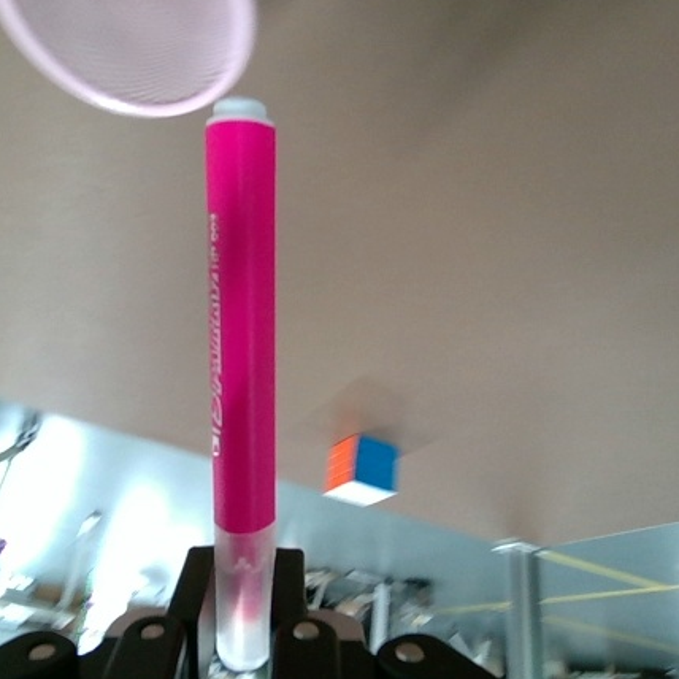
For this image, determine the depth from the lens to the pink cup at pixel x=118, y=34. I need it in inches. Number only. 9.9
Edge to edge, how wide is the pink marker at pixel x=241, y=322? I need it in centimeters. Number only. 1.4
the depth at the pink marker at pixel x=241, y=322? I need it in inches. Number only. 4.9
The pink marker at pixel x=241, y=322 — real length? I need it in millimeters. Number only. 128
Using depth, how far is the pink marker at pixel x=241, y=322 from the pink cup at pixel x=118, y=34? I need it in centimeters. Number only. 18.7
